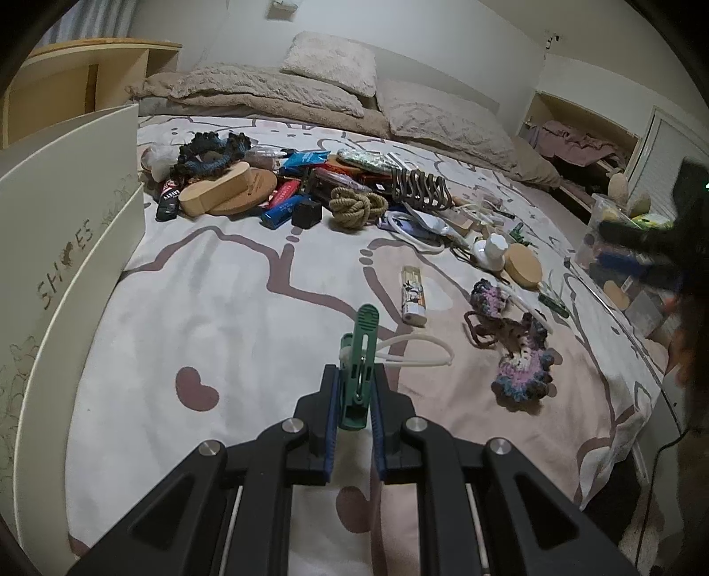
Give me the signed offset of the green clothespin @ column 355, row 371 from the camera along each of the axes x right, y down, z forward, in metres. (0.002, 0.026, 0.105)
